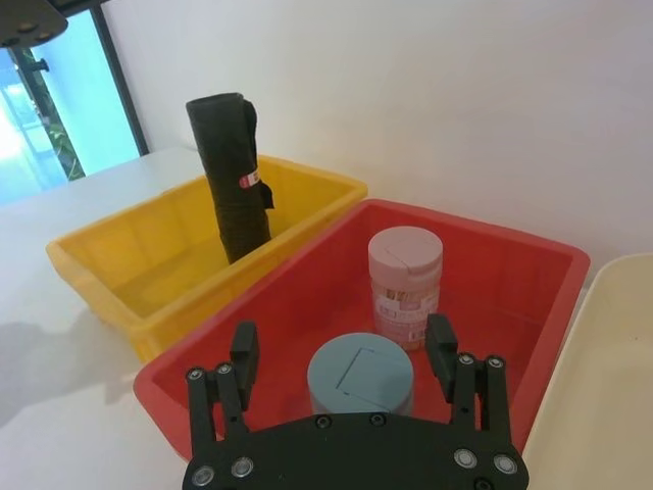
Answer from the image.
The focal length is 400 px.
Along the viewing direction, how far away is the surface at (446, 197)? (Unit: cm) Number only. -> 40.2
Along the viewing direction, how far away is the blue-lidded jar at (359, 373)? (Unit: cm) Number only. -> 18.3
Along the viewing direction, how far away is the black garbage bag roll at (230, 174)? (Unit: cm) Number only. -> 34.4
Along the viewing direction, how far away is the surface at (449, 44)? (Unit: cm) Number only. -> 33.3
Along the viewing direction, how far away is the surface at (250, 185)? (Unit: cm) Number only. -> 35.5
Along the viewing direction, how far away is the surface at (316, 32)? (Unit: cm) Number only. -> 41.8
